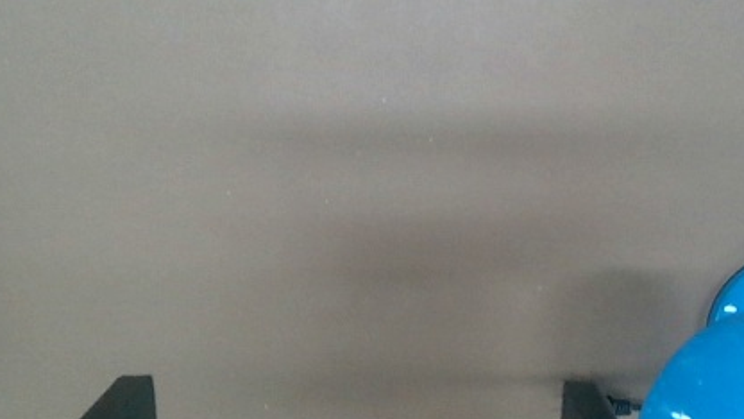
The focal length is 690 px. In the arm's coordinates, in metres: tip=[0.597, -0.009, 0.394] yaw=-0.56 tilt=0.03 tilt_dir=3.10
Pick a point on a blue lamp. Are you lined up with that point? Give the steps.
Blue lamp: at (739, 410)
Spot straight below the gripper: (408, 152)
Error right in the picture ≈ 0.171 m
Error up in the picture ≈ -0.100 m
Picture right, in the arm's axes = (cos(yaw), sin(yaw)) = (cos(-0.56), sin(-0.56)) = (0.847, -0.531)
Picture up, in the arm's axes = (-sin(yaw), cos(yaw)) = (0.531, 0.847)
Move = error right · picture right + error up · picture up = 0.171 · (0.847, -0.531) + (-0.100) · (0.531, 0.847) = (0.092, -0.176) m
Target = tip + move = (0.597, -0.009) + (0.092, -0.176) = (0.689, -0.185) m
Distance to move = √(0.092² + (-0.176)²) = 0.199 m
Lined up (within 0.02 m)? 0.199 ≥ 0.02, so no
